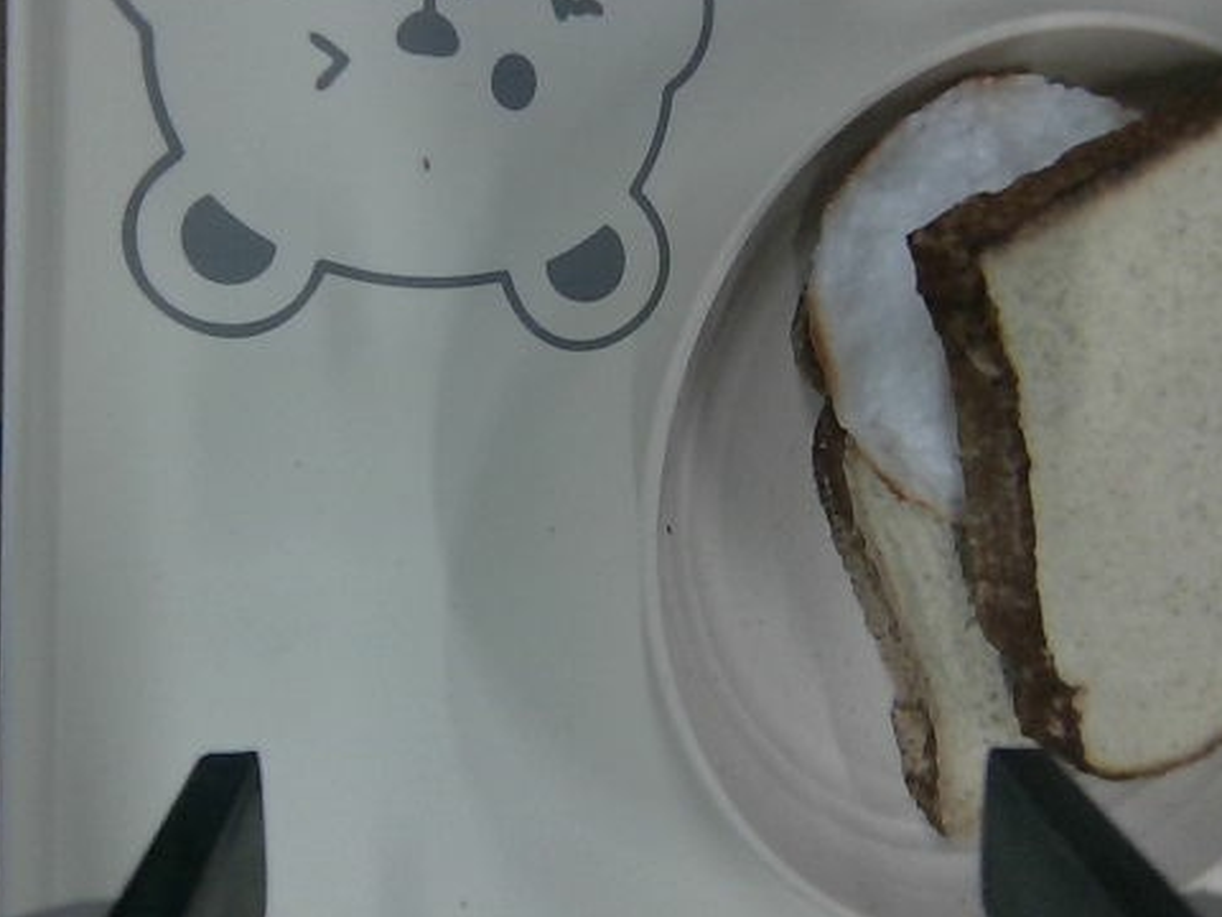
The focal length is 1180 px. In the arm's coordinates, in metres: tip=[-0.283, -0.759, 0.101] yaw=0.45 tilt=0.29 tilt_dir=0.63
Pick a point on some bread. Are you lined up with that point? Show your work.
Bread: at (1129, 301)
Going straight down, the gripper lands at: (474, 622)
Error right in the image ≈ 0.107 m
Error up in the image ≈ 0.063 m
Image right, in the arm's axes = (cos(yaw), sin(yaw)) = (cos(0.45), sin(0.45)) = (0.900, 0.435)
Image up, in the arm's axes = (-sin(yaw), cos(yaw)) = (-0.435, 0.900)
Move = error right · image right + error up · image up = 0.107 · (0.900, 0.435) + 0.063 · (-0.435, 0.900) = (0.069, 0.103) m
Target = tip + move = (-0.283, -0.759) + (0.069, 0.103) = (-0.214, -0.656) m
Length of the move = √(0.069² + 0.103²) = 0.124 m
Lined up (within 0.02 m)? 0.124 ≥ 0.02, so no
